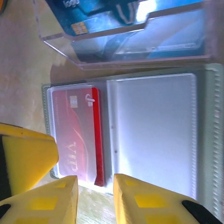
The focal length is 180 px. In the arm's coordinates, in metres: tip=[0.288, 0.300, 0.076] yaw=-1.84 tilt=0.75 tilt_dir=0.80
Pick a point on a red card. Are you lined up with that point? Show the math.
Red card: pixel (77, 135)
Where the gripper would land if lowered vertically: (140, 155)
Error right in the image ≈ -0.060 m
Error up in the image ≈ 0.009 m
Image right, in the arm's axes = (cos(yaw), sin(yaw)) = (cos(-1.84), sin(-1.84)) = (-0.266, -0.964)
Image up, in the arm's axes = (-sin(yaw), cos(yaw)) = (0.964, -0.266)
Move = error right × image right + error up × image up = -0.060 × (-0.266, -0.964) + 0.009 × (0.964, -0.266) = (0.025, 0.055) m
New position = tip + move = (0.288, 0.300) + (0.025, 0.055) = (0.313, 0.355) m
Length of the move = √(0.025² + 0.055²) = 0.060 m
Lined up (within 0.02 m)? 0.060 ≥ 0.02, so no
